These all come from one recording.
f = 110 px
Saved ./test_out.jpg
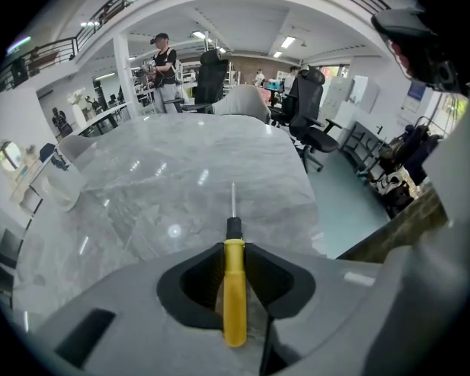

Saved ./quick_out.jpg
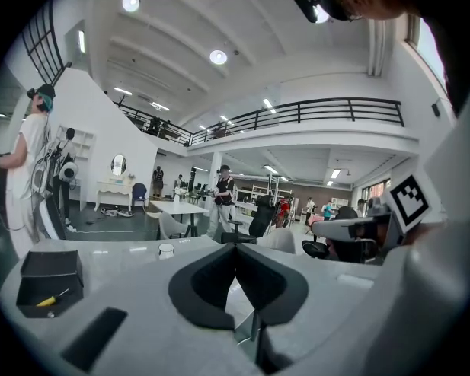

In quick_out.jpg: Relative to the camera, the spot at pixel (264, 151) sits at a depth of 346cm.
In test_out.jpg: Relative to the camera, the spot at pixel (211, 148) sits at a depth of 22cm.
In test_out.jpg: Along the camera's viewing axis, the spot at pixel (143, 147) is 21cm out.
